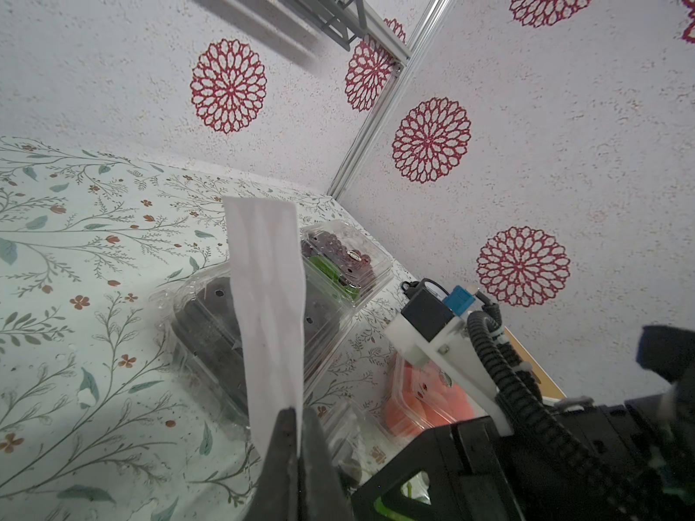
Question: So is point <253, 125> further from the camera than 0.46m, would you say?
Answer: yes

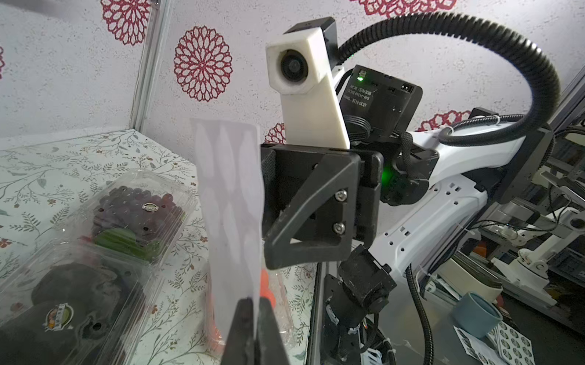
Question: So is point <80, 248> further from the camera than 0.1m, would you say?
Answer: yes

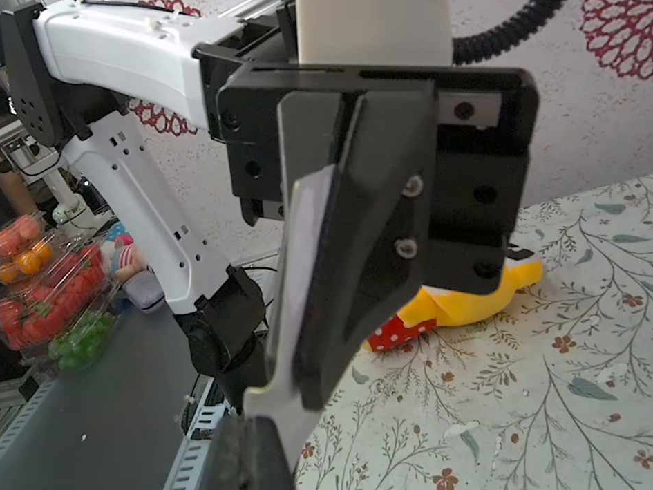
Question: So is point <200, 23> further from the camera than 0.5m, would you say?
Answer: no

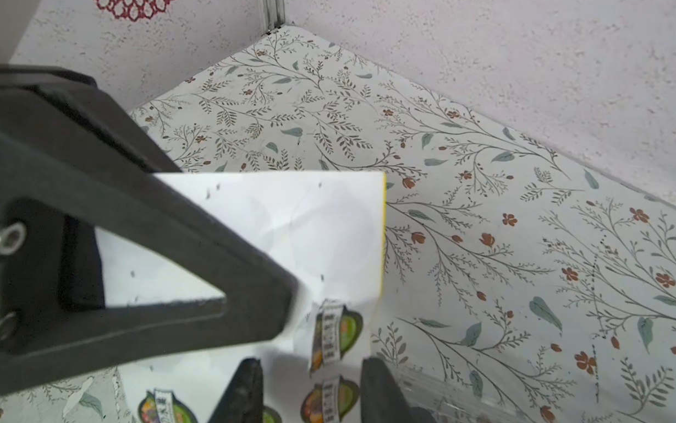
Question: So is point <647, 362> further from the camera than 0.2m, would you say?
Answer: yes

